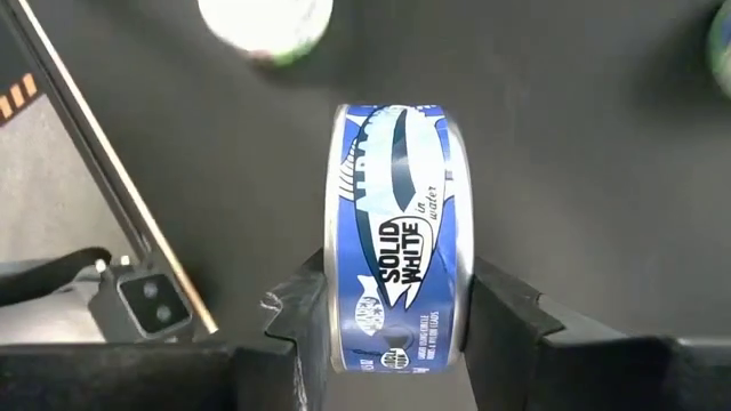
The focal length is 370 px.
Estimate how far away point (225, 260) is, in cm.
26.7
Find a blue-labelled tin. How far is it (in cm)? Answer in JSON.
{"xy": [400, 249], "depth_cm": 8.2}
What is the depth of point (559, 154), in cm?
22.9
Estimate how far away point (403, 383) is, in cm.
23.9
